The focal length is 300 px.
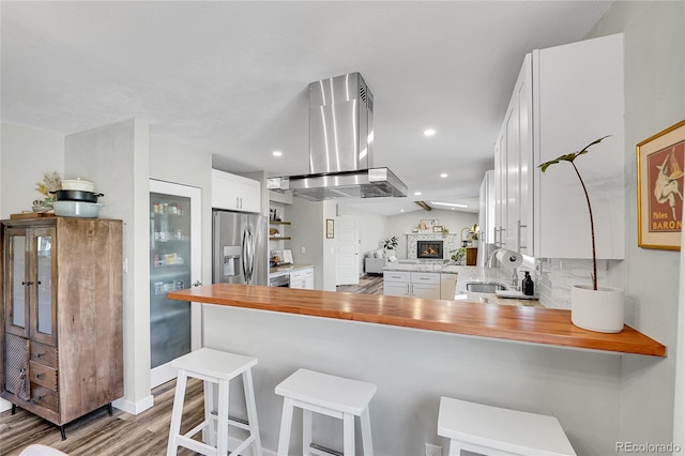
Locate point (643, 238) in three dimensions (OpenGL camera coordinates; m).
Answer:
(1.05, -0.04, -1.04)

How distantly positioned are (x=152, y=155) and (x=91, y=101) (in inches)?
27.4

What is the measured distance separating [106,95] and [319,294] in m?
2.05

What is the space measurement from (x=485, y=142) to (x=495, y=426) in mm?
2815

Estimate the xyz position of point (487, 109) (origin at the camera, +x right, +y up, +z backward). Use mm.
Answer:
(1135, 925, -2328)

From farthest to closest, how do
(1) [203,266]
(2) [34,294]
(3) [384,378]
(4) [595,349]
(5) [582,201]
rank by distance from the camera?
1. (1) [203,266]
2. (2) [34,294]
3. (3) [384,378]
4. (5) [582,201]
5. (4) [595,349]

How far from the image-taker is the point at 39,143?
9.06ft

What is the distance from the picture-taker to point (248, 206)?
14.0ft

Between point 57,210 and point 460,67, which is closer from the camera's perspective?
point 460,67

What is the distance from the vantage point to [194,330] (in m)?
3.31

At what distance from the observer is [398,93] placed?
2.07 m

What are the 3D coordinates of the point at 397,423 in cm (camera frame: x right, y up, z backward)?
(29, -102, -155)

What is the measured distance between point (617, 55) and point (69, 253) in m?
3.45

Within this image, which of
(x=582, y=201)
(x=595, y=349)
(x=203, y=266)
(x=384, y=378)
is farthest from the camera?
(x=203, y=266)

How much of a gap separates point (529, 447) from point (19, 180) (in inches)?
158

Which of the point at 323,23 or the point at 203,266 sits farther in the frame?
the point at 203,266

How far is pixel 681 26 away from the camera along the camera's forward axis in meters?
0.87

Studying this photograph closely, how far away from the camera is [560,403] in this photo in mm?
1287

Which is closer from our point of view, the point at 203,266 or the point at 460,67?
the point at 460,67

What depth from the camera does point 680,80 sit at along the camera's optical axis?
0.88m

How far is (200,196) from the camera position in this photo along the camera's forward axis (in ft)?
11.0

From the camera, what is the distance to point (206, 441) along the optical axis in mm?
2029

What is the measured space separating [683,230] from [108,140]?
3.57 meters
